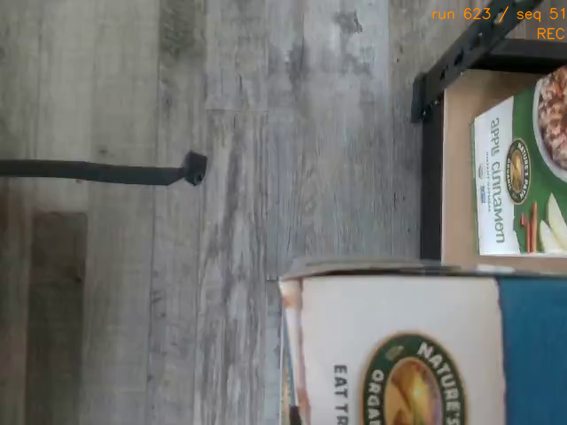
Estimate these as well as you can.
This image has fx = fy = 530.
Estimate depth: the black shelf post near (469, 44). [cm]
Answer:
42.3
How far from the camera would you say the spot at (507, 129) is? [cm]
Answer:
42.4
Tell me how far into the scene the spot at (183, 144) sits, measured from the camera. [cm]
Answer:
56.6
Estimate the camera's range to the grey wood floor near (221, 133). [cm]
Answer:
56.8
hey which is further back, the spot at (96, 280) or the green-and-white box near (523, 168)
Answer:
spot at (96, 280)
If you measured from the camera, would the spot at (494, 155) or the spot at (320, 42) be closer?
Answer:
spot at (494, 155)
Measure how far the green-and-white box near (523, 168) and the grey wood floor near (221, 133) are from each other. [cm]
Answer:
30.3
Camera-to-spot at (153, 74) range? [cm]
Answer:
57.1
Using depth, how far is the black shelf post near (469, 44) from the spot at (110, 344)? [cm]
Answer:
43.4
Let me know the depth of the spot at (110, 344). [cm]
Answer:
54.4
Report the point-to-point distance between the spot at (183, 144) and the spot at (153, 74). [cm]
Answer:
8.3
